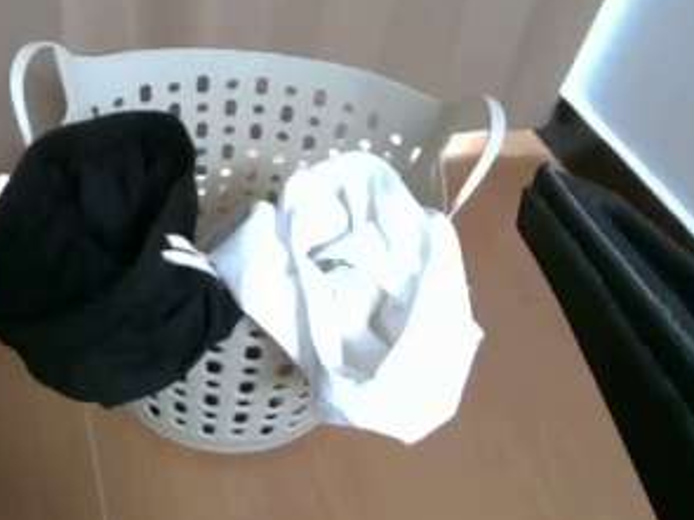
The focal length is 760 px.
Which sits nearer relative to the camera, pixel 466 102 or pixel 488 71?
pixel 466 102

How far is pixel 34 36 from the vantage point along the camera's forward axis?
88.6 cm

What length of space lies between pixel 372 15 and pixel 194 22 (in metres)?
0.261

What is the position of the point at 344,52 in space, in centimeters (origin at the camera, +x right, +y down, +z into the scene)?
(-0.4, -29.8, 111.0)

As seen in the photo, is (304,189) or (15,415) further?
(15,415)

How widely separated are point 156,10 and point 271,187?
0.271 meters

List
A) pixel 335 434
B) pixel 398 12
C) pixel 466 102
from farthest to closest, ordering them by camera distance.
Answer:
pixel 398 12 > pixel 335 434 > pixel 466 102

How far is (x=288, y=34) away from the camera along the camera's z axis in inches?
41.10

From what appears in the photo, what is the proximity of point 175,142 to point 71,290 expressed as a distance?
15.8 centimetres

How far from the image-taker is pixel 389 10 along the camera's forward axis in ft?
3.551

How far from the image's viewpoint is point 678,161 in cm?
117.8

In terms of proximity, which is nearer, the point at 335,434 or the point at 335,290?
the point at 335,290

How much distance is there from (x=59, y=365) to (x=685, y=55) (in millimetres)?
949

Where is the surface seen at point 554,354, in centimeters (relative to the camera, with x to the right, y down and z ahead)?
(26.4, 12.2, 107.6)

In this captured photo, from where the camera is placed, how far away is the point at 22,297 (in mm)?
572

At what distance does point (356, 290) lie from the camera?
0.608 m

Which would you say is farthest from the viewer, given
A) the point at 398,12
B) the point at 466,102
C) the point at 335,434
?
the point at 398,12

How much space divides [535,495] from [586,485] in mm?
67

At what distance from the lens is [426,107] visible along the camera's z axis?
838 millimetres

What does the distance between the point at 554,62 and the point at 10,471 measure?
3.253ft

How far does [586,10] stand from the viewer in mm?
1196

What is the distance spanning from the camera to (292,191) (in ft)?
2.090

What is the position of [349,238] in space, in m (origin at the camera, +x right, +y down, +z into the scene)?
(0.001, -0.017, 0.626)
